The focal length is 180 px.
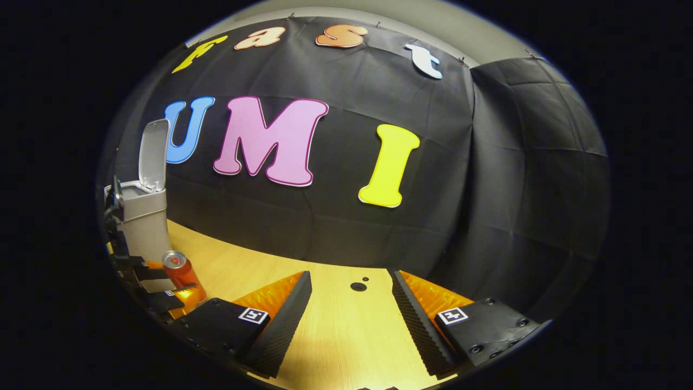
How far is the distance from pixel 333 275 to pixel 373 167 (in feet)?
1.466

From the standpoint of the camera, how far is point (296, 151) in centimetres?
47.3

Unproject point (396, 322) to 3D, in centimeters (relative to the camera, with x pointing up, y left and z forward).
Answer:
(-38.9, -13.6, 35.3)

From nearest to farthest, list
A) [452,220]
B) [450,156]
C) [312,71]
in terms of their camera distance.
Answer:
[312,71] < [450,156] < [452,220]

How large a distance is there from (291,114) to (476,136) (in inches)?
28.84

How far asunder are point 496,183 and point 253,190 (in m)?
0.895

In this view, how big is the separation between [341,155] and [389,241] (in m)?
0.400

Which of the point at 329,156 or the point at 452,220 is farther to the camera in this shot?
the point at 452,220

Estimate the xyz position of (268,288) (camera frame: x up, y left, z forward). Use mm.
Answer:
(-73, 58, 101)

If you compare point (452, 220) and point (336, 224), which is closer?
point (336, 224)

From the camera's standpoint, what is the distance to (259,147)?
0.451 metres

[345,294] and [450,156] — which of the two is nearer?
[345,294]

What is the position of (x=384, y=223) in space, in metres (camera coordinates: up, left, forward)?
(-0.098, -0.131, 0.604)

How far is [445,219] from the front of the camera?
2.108 feet

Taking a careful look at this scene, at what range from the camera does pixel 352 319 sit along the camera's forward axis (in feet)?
1.153

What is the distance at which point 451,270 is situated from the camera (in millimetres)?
612

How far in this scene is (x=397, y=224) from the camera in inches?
24.16

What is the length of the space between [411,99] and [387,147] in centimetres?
23.7

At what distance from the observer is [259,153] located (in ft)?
1.500

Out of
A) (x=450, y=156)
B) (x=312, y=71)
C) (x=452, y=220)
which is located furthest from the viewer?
(x=452, y=220)

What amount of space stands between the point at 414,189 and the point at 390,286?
0.413 meters

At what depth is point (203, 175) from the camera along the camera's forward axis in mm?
453

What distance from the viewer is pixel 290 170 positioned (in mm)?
490
